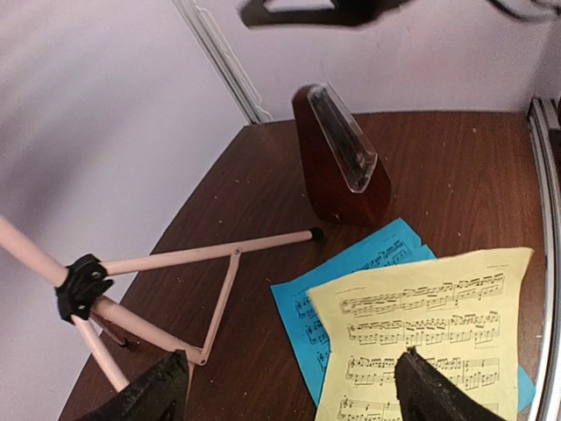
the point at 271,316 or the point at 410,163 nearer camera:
the point at 271,316
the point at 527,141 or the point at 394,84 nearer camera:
the point at 527,141
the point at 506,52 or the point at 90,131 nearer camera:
the point at 506,52
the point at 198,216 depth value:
62 cm
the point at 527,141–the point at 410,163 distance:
22 cm
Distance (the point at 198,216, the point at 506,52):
71 cm
